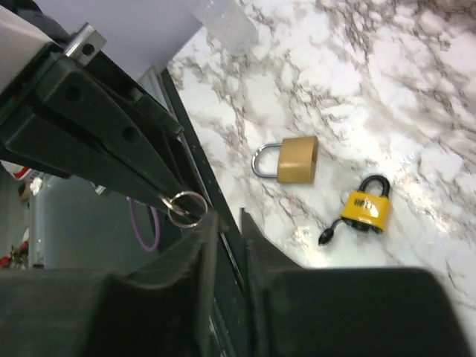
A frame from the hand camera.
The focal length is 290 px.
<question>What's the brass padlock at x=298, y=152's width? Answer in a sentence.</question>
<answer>That'd be about 2.5 inches.</answer>
